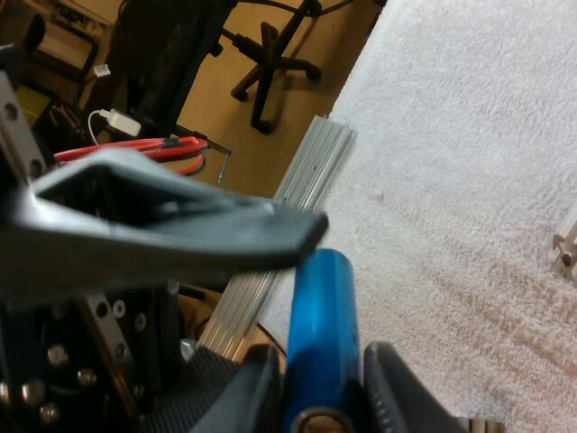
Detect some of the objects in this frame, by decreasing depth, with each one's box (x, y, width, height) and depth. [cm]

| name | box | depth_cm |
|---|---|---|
| black office chair | [223, 0, 130, 134] | 226.2 |
| white power adapter | [87, 109, 55, 35] | 101.1 |
| white towel | [325, 0, 252, 433] | 50.1 |

